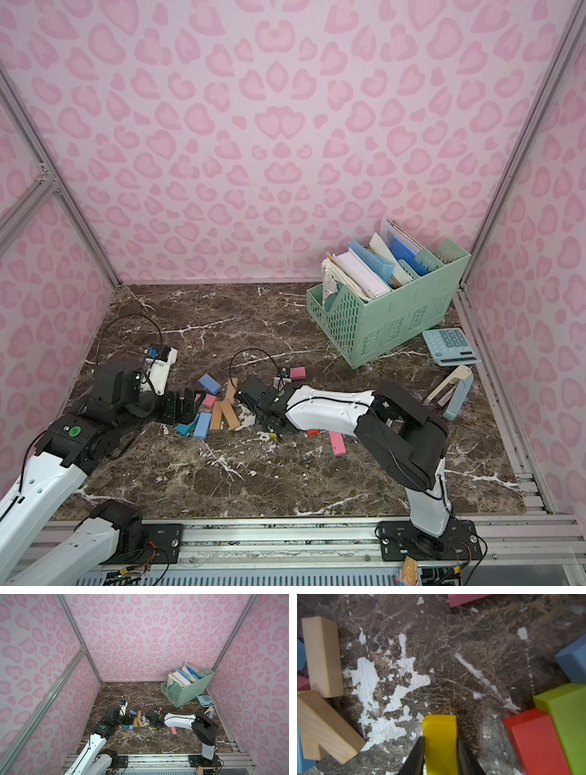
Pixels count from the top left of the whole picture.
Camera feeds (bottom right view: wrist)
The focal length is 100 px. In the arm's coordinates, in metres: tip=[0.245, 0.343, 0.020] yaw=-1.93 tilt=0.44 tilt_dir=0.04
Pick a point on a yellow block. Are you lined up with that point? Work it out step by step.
Yellow block: at (440, 727)
Going straight down, the gripper lands at: (441, 742)
Error right in the image ≈ 0.001 m
Error up in the image ≈ 0.020 m
Image right, in the arm's axes = (cos(yaw), sin(yaw)) = (cos(-1.93), sin(-1.93)) = (-0.352, -0.936)
Image up, in the arm's axes = (-sin(yaw), cos(yaw)) = (0.936, -0.352)
Move = error right * image right + error up * image up = 0.001 * (-0.352, -0.936) + 0.020 * (0.936, -0.352) = (0.018, -0.008) m
New position = tip + move = (0.245, 0.343) + (0.018, -0.008) = (0.263, 0.335) m
Distance to move = sqrt(0.018^2 + (-0.008)^2) = 0.01970 m
Lined up (within 0.02 m)? 0.01970 < 0.02, so yes
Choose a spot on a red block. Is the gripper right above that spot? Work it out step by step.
Red block: at (531, 743)
Going straight down, the gripper lands at: (441, 742)
Error right in the image ≈ 0.072 m
Error up in the image ≈ 0.010 m
Image right, in the arm's axes = (cos(yaw), sin(yaw)) = (cos(-1.93), sin(-1.93)) = (-0.352, -0.936)
Image up, in the arm's axes = (-sin(yaw), cos(yaw)) = (0.936, -0.352)
Move = error right * image right + error up * image up = 0.072 * (-0.352, -0.936) + 0.010 * (0.936, -0.352) = (-0.016, -0.071) m
New position = tip + move = (0.245, 0.343) + (-0.016, -0.071) = (0.229, 0.272) m
Distance to move = sqrt((-0.016)^2 + (-0.071)^2) = 0.073 m
Lined up (within 0.02 m)? 0.073 >= 0.02, so no
